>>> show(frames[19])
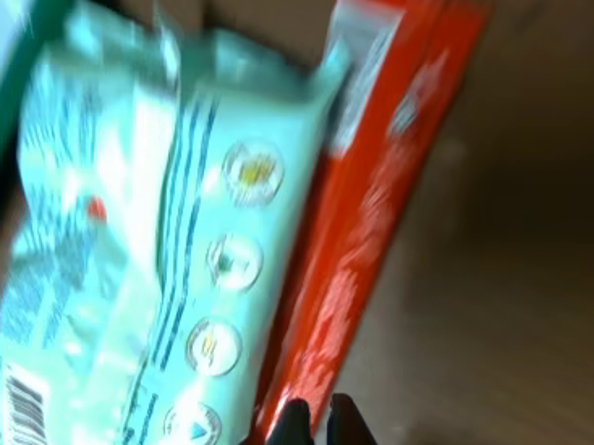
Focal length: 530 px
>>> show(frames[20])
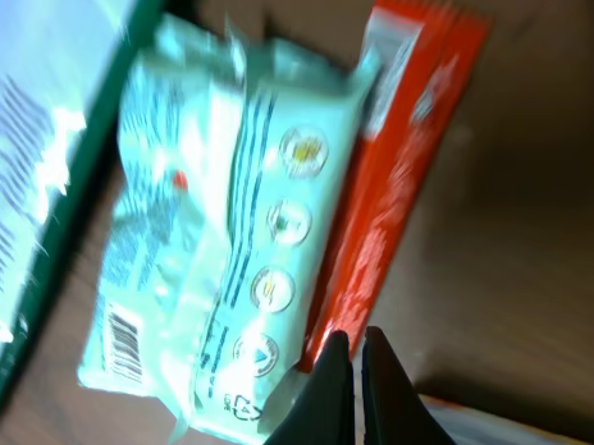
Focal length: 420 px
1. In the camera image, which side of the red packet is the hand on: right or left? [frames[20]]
left
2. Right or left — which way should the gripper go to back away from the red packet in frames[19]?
left
